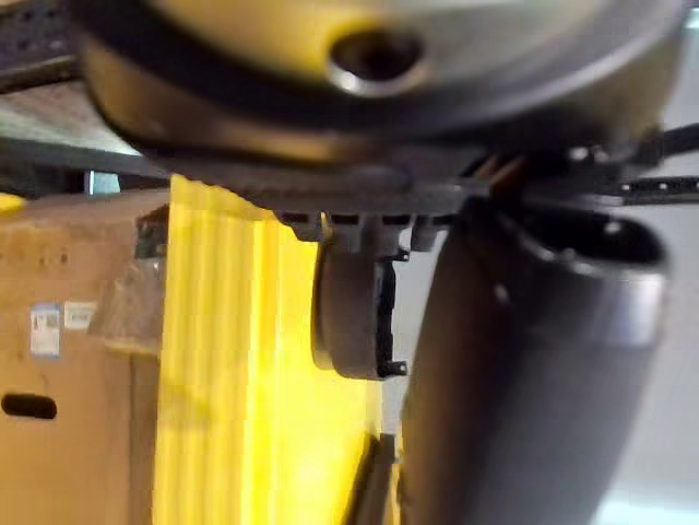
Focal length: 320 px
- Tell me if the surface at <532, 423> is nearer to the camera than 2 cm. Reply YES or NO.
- NO.
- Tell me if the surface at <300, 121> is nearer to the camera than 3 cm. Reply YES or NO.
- NO.
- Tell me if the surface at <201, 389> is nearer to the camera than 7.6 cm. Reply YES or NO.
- NO.
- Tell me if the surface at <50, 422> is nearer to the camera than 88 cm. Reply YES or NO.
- YES.
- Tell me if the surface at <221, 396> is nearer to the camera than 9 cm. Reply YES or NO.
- NO.
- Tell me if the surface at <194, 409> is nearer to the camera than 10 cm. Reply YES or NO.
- NO.
